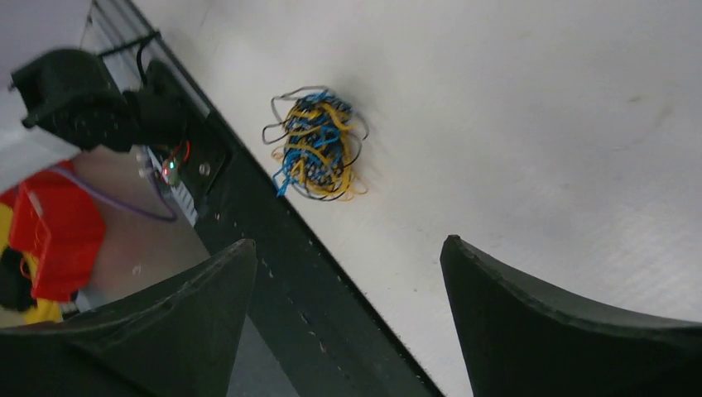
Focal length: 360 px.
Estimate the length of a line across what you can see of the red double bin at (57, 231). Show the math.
True size ≈ 15.7 cm
Edges: (10, 230), (101, 243)
Apparent size = √((101 − 10)² + (243 − 230)²) = 92 px
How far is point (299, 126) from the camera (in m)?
0.287
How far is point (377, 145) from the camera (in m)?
0.300
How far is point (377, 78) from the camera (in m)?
0.297
